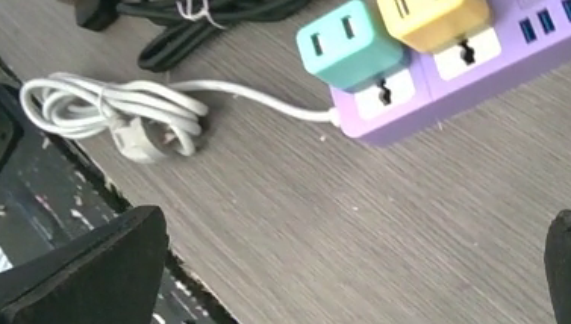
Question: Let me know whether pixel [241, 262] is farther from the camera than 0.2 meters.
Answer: yes

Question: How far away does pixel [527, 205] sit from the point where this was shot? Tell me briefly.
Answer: The range from the camera to pixel [527, 205] is 32.0 centimeters.

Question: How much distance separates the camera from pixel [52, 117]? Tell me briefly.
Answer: From the lens, pixel [52, 117] is about 53.5 centimeters away.

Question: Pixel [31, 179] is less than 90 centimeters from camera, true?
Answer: yes

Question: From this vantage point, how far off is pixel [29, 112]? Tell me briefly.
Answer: The range from the camera to pixel [29, 112] is 54.8 centimeters.

